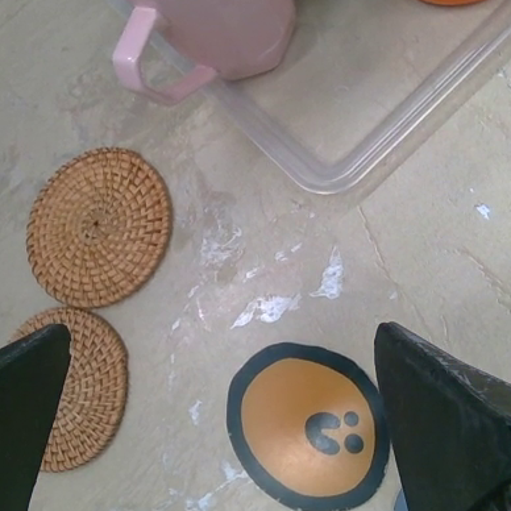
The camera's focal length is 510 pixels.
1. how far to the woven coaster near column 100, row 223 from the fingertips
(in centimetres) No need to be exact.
21 centimeters
